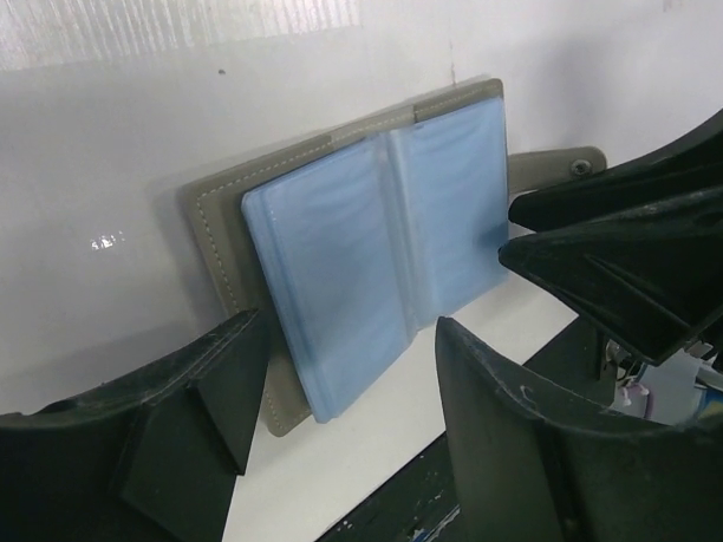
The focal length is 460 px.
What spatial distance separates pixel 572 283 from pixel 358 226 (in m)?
0.099

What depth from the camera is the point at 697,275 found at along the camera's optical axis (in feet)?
0.569

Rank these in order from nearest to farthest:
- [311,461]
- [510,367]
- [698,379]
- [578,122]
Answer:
[510,367], [311,461], [578,122], [698,379]

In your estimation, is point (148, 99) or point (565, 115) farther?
point (565, 115)

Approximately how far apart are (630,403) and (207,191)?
49.7cm

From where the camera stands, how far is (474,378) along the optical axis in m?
0.092

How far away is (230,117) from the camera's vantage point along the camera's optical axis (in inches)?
5.86

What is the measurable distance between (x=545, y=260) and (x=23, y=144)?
7.48 inches

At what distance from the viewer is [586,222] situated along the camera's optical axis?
0.194 m

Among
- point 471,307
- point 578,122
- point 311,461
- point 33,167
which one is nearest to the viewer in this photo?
point 33,167

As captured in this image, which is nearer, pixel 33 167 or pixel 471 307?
pixel 33 167

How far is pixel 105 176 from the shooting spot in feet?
0.431

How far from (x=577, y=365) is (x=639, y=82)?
0.722ft

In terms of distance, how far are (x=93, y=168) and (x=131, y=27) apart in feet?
0.133

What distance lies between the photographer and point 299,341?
0.172 m

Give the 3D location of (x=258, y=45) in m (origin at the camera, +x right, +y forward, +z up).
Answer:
(-0.034, 0.149, 0.074)

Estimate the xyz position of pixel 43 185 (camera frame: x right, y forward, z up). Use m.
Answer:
(-0.086, 0.123, 0.023)

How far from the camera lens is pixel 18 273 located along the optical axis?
0.124 meters

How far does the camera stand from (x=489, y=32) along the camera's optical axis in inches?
8.38

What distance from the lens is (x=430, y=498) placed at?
0.283m

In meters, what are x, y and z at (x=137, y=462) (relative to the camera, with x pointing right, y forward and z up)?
(-0.032, 0.066, -0.028)

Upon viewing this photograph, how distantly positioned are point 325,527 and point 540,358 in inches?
7.48

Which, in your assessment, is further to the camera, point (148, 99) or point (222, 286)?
point (222, 286)
